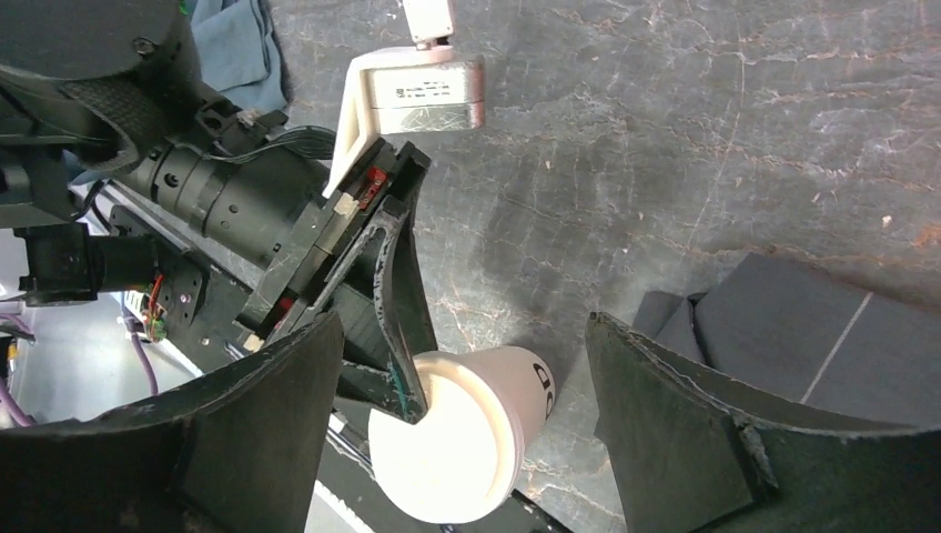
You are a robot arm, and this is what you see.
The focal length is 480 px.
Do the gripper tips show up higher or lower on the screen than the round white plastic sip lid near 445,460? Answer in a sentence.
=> In the image, the gripper tips appear higher than the round white plastic sip lid near 445,460.
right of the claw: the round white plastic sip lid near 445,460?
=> No
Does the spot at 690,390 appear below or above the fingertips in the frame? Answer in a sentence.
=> The spot at 690,390 appears below the fingertips in the frame.
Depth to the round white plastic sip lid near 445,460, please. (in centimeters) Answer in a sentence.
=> It's roughly 24.6 cm from the lens.
